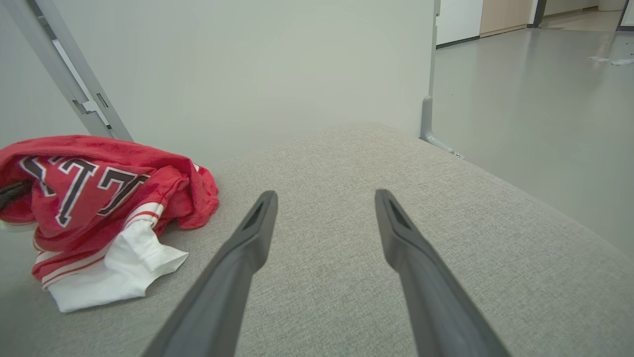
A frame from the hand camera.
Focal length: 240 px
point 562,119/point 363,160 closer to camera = point 363,160
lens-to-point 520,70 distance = 2147 millimetres
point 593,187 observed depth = 994 millimetres
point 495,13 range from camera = 3142 millimetres
